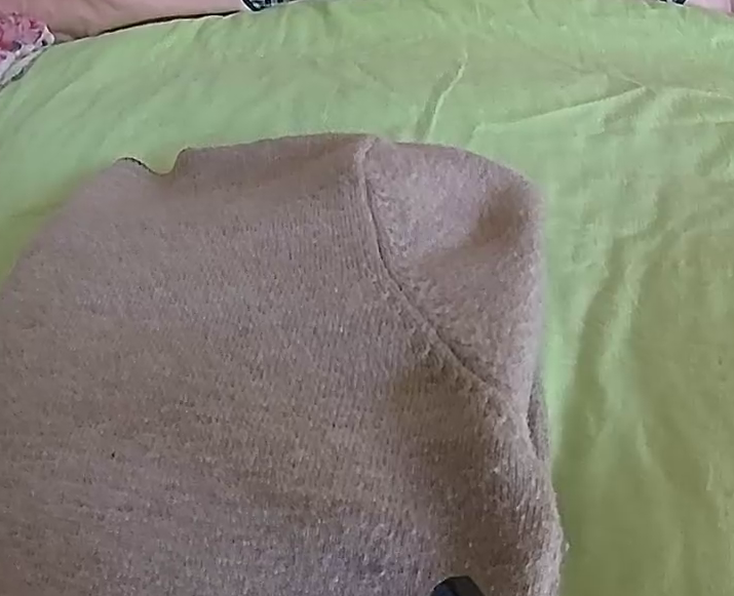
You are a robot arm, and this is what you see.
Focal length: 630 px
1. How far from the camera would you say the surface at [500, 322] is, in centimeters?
That's 20.3 centimeters.
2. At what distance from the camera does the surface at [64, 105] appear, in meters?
That's 0.496 meters.
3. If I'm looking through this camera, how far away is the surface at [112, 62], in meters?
Estimated at 0.537 meters.
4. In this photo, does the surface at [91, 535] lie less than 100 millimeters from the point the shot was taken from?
no
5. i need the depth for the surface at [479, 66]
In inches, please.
It's 17.1 inches away.
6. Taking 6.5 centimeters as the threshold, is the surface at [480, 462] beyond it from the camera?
yes
